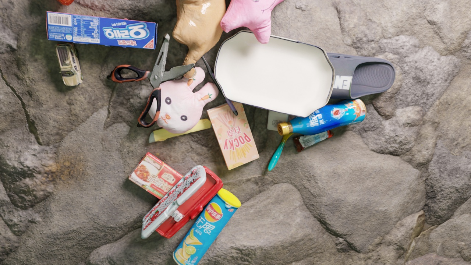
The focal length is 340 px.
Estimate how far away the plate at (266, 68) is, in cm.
75.6
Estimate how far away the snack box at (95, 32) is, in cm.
68.6
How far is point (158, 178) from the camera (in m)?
0.807
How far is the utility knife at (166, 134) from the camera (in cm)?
79.6
